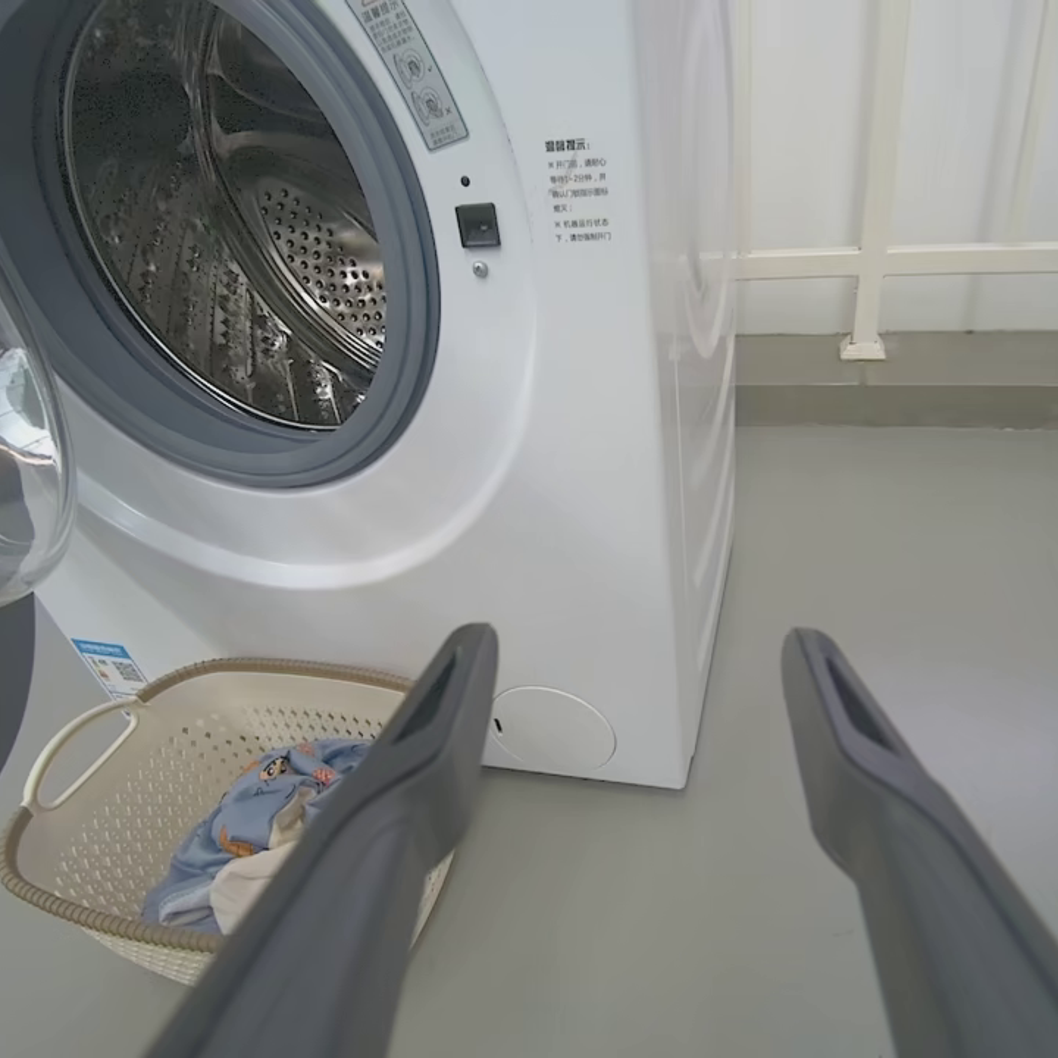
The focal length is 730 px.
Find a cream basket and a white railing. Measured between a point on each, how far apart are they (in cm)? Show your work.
Cream basket: pixel (84, 850), depth ~ 51.0 cm
White railing: pixel (861, 262), depth ~ 108.6 cm
Offset across the image ~ 97.2 cm
Depth offset = 108.6 - 51.0 = 57.6 cm
Total distance = sqrt(offset across the image**2 + depth offset**2) = sqrt(97.2**2 + 57.6**2) = 113.0 cm
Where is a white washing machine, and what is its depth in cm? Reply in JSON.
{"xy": [476, 171], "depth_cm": 35.8}
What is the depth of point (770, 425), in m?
1.16
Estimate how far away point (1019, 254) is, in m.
1.04
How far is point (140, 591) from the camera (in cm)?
58.3
